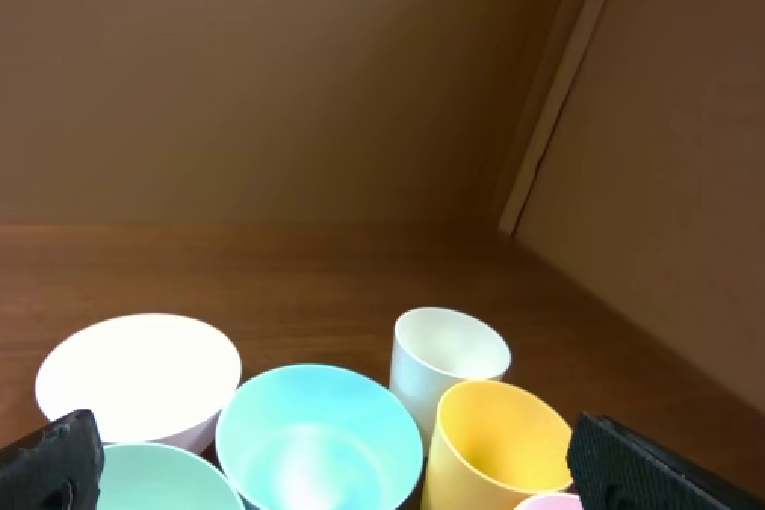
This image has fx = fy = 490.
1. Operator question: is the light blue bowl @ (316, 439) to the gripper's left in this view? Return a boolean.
True
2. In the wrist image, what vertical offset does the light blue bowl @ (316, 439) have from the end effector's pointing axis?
18.3 cm down
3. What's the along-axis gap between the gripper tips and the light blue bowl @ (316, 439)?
18.2 cm
